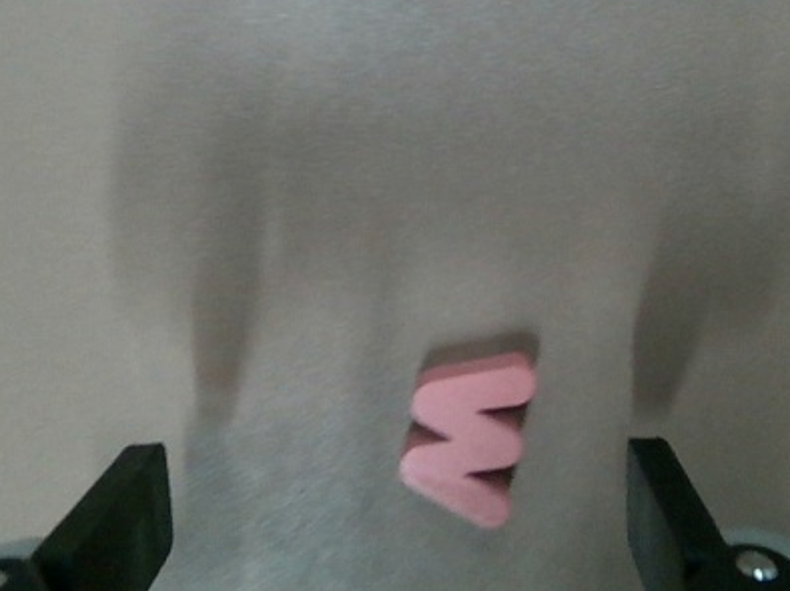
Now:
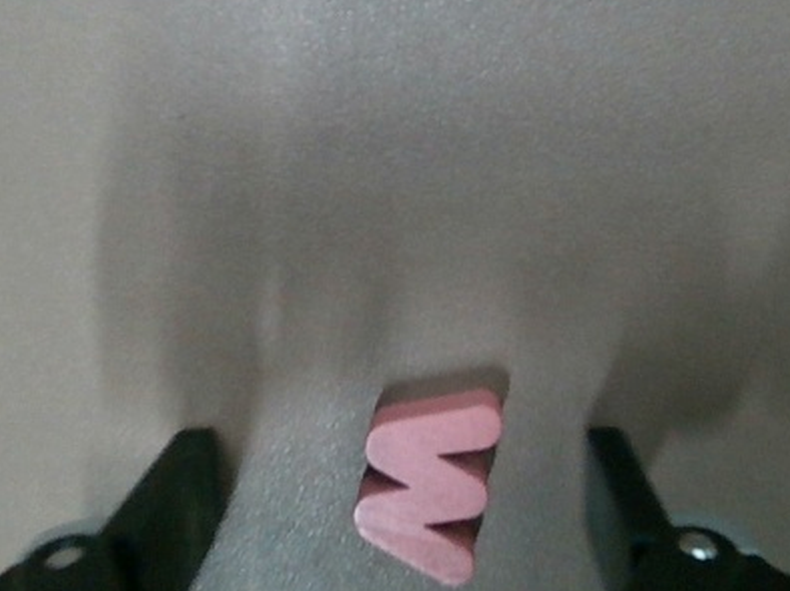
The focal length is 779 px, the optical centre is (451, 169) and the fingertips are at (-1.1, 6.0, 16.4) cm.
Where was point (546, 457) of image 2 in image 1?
[574, 414]
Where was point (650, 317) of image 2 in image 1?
[667, 287]
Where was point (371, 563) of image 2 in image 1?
[414, 511]
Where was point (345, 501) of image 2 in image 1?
[393, 454]
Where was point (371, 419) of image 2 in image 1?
[416, 380]
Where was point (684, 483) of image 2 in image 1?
[697, 437]
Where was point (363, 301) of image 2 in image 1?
[406, 274]
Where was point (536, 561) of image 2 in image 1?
[564, 508]
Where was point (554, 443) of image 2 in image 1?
[581, 401]
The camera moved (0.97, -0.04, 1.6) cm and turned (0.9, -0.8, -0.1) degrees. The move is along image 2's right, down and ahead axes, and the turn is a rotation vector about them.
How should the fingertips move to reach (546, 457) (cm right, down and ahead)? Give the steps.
In image 1: (574, 414)
Lens distortion: small
Corrected for the turn = (574, 414) rotated by (-0.9, 0.8, 0.1) degrees = (585, 428)
Parallax in x = 585 - 546 = 39 px
Pixels from centre = 585 - 451 = 134 px
Depth = (focal length · move right - pixels from centre · move ahead) / parallax = (779 · 0.97 - 134 · 1.6) / 39 = (755.63 - 214.4) / 39 = 541.23 / 39 = 13.9 cm
Right of the camera = (x - centre x) · depth / focal length = (546 - 451) · 13.9 / 779 = 1.7 cm
Down from the camera = (y - centre y) · depth / focal length = (457 - 169) · 13.9 / 779 = 5.1 cm
From the fingertips = (right, down, depth) - fingertips = (1.7, 5.1, 13.9) - (-1.1, 6.0, 16.4) = (2.8, -0.9, -2.5) cm
Would the fingertips close on that exact spot? maybe
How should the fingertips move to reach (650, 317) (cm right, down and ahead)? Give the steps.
In image 1: (667, 287)
Lens distortion: small
Corrected for the turn = (667, 287) rotated by (-0.9, 0.8, 0.1) degrees = (679, 300)
Parallax in x = 679 - 650 = 29 px
Pixels from centre = 679 - 451 = 228 px
Depth = (focal length · move right - pixels from centre · move ahead) / parallax = (779 · 0.97 - 228 · 1.6) / 29 = (755.63 - 364.8) / 29 = 390.83 / 29 = 13.5 cm
Right of the camera = (x - centre x) · depth / focal length = (650 - 451) · 13.5 / 779 = 3.4 cm
Down from the camera = (y - centre y) · depth / focal length = (317 - 169) · 13.5 / 779 = 2.6 cm
From the fingertips = (right, down, depth) - fingertips = (3.4, 2.6, 13.5) - (-1.1, 6.0, 16.4) = (4.5, -3.4, -2.9) cm
Would the fingertips close on that exact spot? no
